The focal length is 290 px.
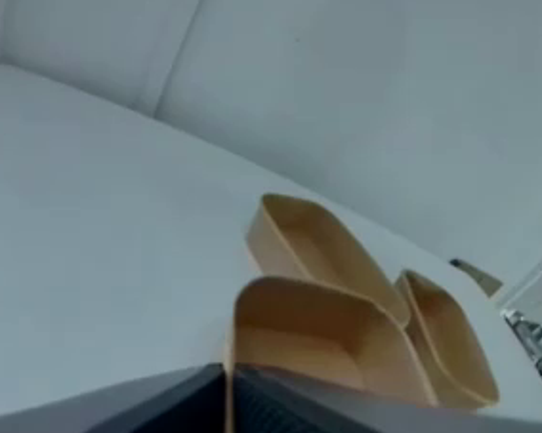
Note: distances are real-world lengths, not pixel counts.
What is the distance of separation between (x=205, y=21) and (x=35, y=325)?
1.495 ft

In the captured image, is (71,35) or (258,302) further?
(71,35)

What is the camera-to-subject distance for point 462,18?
460 mm

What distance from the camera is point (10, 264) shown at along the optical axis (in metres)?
0.152

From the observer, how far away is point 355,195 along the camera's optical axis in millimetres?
667

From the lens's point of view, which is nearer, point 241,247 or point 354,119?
point 241,247

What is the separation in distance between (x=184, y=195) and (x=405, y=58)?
0.484 m

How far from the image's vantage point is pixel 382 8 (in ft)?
1.410

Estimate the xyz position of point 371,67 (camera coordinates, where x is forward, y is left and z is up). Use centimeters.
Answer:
(49.2, -18.9, 27.2)

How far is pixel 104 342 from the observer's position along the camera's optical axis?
0.159 metres

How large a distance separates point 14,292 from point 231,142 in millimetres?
438

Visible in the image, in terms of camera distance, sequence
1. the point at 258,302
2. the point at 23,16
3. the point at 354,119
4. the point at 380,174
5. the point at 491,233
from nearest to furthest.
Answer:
the point at 258,302 → the point at 23,16 → the point at 354,119 → the point at 380,174 → the point at 491,233

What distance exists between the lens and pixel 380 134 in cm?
58.1

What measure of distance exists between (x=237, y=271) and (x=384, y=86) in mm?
463

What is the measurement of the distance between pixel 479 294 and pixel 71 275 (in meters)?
0.877

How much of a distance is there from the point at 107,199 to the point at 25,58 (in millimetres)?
349

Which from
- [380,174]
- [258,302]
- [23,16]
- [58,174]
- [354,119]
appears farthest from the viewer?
[380,174]

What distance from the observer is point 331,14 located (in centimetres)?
42.3

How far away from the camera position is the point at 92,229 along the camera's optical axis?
21.8cm

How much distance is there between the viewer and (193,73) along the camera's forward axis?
436mm

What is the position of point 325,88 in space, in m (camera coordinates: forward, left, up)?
(0.500, -0.102, 0.232)

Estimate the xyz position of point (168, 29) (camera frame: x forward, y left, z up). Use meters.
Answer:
(0.383, 0.151, 0.294)

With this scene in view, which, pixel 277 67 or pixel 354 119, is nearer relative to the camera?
pixel 277 67
